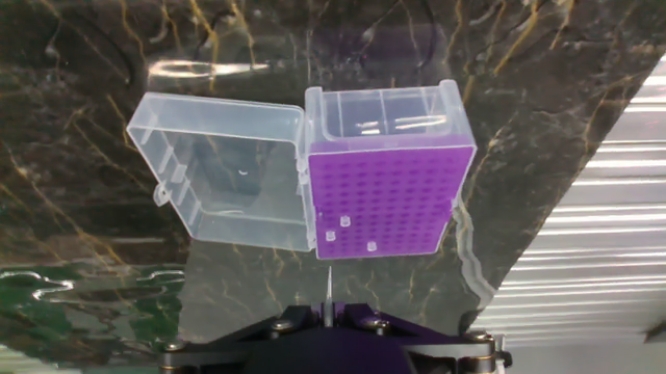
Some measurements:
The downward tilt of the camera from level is 33°.
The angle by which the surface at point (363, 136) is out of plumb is 12°.
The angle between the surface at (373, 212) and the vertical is 90°.
